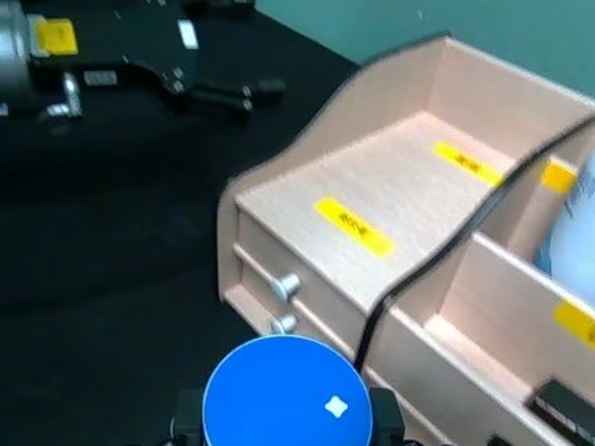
<question>How far back from the lens is the surface at (x=417, y=416)? Use metres. Digits only.</question>
<answer>0.257</answer>
<question>Range to the surface at (x=265, y=115)? Use metres. Digits only.</question>
<answer>0.537</answer>
<question>Can you measure the surface at (x=294, y=353) to the surface at (x=417, y=416)? Use metres. Digits only.</question>
<answer>0.128</answer>
<question>How far away from the viewer does the surface at (x=11, y=227) sit? Use metres. Digits only.</question>
<answer>0.382</answer>
<question>Check which of the surface at (x=557, y=331) and the surface at (x=58, y=92) is farther from the camera.</question>
<answer>surface at (x=58, y=92)</answer>
<question>What's the range from the camera to the surface at (x=294, y=353)? Use metres. Digits only.</question>
<answer>0.156</answer>
<question>Camera-to-surface at (x=525, y=402) range? Use metres. Digits only.</question>
<answer>0.260</answer>
<question>I'd like to know the distance between the surface at (x=11, y=227) and the surface at (x=525, y=402). Use metres. Digits only.</question>
<answer>0.349</answer>
